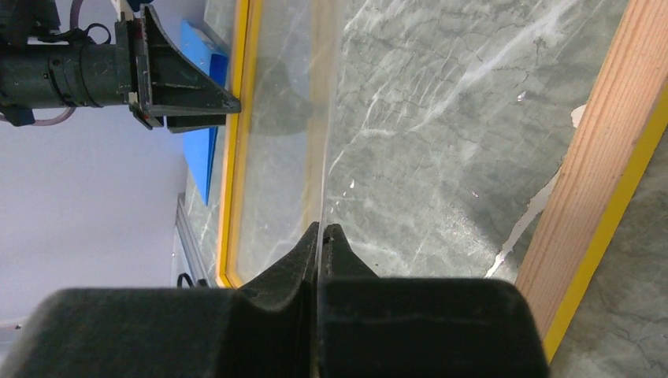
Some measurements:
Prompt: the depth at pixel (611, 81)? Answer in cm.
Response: 11.0 centimetres

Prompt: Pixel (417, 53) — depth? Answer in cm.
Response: 17.6 centimetres

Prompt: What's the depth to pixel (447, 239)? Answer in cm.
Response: 16.6 centimetres

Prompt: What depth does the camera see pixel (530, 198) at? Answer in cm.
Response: 13.3 centimetres

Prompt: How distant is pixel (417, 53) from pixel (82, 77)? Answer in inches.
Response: 11.6 inches

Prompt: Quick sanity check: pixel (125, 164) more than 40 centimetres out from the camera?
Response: yes

